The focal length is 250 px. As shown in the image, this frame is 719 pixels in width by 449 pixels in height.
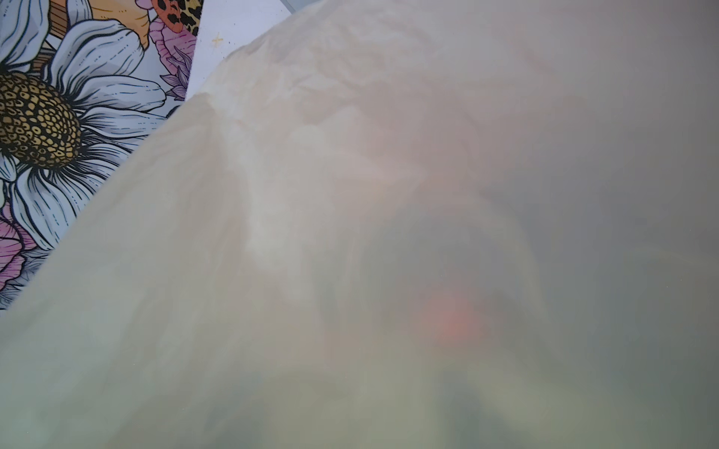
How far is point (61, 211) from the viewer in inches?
14.25

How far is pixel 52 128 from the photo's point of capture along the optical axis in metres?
0.33

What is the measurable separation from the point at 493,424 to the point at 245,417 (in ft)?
0.45

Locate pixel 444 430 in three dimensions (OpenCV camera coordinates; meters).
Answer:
(0.052, 0.102, 0.143)

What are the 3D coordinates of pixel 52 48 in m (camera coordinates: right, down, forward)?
(-0.361, -0.215, 0.305)

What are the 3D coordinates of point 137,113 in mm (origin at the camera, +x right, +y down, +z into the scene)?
(-334, -183, 392)

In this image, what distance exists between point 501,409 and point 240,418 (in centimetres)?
14.1

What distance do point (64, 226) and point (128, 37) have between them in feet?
0.89

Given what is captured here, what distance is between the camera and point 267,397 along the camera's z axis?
0.17 meters

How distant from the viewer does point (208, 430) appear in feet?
0.57

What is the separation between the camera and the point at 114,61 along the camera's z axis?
1.154 feet

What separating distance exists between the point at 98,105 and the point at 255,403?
47.9cm

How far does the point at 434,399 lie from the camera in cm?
14.7

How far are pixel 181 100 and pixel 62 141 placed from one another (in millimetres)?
169

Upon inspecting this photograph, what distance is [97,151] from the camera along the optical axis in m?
0.37

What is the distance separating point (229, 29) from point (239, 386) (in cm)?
40.2

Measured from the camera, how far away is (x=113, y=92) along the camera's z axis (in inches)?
14.25

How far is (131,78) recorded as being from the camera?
1.223 feet
